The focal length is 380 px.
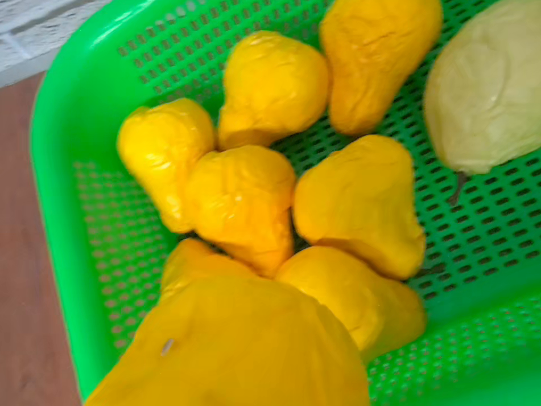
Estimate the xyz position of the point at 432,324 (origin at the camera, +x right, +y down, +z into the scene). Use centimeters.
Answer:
(9.6, 6.9, 23.2)

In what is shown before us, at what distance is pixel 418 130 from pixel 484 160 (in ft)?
0.21

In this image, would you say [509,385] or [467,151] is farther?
[467,151]

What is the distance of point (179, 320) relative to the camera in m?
0.07

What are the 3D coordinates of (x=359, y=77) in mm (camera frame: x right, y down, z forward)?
(52, -69, 246)

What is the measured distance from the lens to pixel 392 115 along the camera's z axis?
0.27 metres

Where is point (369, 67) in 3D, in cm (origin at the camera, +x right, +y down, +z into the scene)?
(5.7, -7.3, 24.3)

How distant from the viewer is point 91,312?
0.19 metres

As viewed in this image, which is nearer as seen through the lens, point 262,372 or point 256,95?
point 262,372

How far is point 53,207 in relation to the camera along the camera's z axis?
21.0 cm

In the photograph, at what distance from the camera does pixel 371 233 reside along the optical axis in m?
0.21

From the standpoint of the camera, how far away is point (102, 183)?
0.25 metres

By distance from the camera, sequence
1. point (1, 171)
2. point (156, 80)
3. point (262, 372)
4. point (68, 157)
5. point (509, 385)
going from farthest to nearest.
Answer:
point (1, 171)
point (156, 80)
point (68, 157)
point (509, 385)
point (262, 372)

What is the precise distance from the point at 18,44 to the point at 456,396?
0.47 meters

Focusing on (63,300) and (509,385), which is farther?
(63,300)

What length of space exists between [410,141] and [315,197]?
0.295ft

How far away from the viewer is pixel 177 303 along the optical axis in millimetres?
75

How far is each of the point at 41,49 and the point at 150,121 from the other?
25.6cm

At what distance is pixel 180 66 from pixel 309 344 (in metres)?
0.24

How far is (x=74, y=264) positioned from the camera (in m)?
0.20

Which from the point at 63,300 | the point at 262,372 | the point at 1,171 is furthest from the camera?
the point at 1,171

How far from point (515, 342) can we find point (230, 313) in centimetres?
15.5

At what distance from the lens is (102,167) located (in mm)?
252
